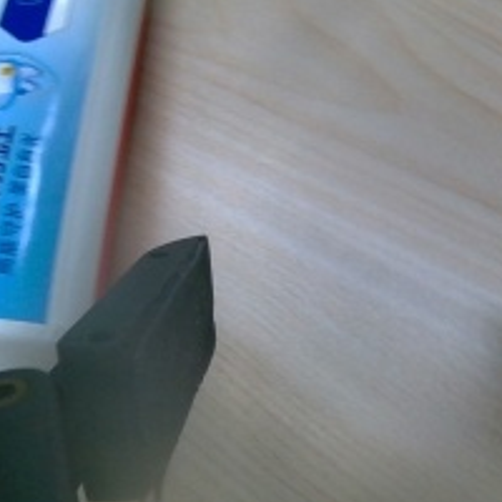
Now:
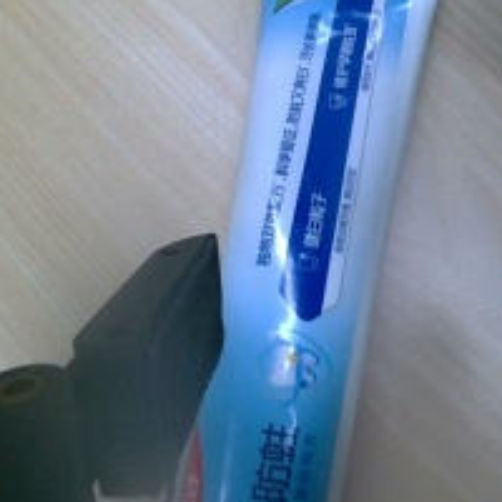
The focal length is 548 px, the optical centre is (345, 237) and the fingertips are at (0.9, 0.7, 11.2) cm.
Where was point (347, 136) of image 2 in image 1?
out of view
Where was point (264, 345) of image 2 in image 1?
out of view
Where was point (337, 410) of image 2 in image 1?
[71, 121]
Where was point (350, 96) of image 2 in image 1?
out of view
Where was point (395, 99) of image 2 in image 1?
out of view
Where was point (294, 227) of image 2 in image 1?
out of view
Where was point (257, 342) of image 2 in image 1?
out of view
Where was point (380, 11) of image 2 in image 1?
out of view
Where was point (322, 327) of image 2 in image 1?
[47, 49]
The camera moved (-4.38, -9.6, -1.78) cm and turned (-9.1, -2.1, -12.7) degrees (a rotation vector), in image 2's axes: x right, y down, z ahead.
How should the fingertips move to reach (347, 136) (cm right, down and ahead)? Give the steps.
Same point in image 1: out of view, so can't triangulate
Depth by eye ≈ 14.9 cm
Right of the camera = (x − centre x) × depth ÷ focal length = (347 − 345) × 14.9 ÷ 548 = 0.1 cm
Down from the camera = (y − centre y) × depth ÷ focal length = (136 − 237) × 14.9 ÷ 548 = -2.7 cm
From the fingertips = (right, down, depth) − fingertips = (0.1, -2.7, 14.9) − (0.9, 0.7, 11.2) = (-0.8, -3.4, 3.7) cm
Would the fingertips close on that exact spot? no
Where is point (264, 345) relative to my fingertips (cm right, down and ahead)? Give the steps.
Same point in image 1: out of view, so can't triangulate
Depth by eye ≈ 12.8 cm
Right of the camera = (x − centre x) × depth ÷ focal length = (264 − 345) × 12.8 ÷ 548 = -1.9 cm
Down from the camera = (y − centre y) × depth ÷ focal length = (345 − 237) × 12.8 ÷ 548 = 2.5 cm
From the fingertips = (right, down, depth) − fingertips = (-1.9, 2.5, 12.8) − (0.9, 0.7, 11.2) = (-2.8, 1.8, 1.6) cm
Would the fingertips close on that exact spot? no
